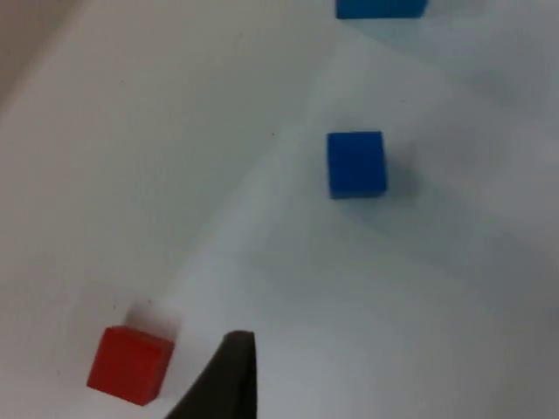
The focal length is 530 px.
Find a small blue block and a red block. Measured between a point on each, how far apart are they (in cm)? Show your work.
Small blue block: at (355, 164), depth: about 27.0 cm
Red block: at (129, 364), depth: about 25.5 cm
Gap in the image plane: about 14.7 cm
Depth gap = 27.0 - 25.5 = 1.5 cm
Total distance = sqrt(gap in the image plane^2 + depth gap^2) = sqrt(14.7^2 + 1.5^2) = 14.8 cm
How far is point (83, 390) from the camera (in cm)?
28.1
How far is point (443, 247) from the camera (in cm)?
28.9
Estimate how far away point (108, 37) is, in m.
0.312
